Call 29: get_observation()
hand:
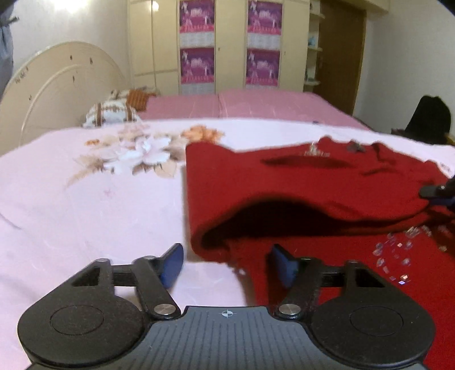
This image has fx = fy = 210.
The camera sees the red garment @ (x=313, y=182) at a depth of 0.19 metres.
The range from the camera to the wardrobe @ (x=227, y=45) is 1.94 metres.
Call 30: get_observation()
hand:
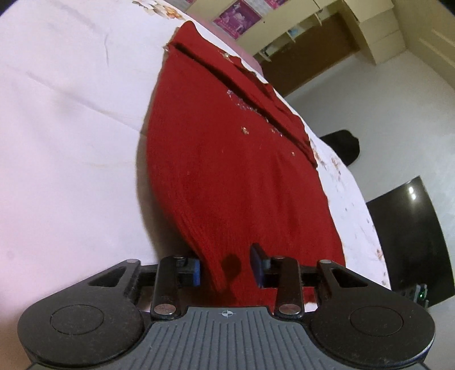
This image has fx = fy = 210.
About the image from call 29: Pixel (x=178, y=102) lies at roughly 1.67 metres from the camera.
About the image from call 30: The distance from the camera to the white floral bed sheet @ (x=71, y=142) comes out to 0.11 metres.
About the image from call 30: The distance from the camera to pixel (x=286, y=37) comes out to 2.44 metres.
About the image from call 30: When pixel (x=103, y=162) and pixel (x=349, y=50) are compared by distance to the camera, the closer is pixel (x=103, y=162).
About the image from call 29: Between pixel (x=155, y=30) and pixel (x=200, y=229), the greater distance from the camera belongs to pixel (x=155, y=30).
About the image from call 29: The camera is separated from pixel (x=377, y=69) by 2.14 metres.
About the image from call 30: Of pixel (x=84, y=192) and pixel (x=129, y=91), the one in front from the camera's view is pixel (x=84, y=192).
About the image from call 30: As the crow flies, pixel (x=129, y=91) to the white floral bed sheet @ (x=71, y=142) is 0.08 metres.
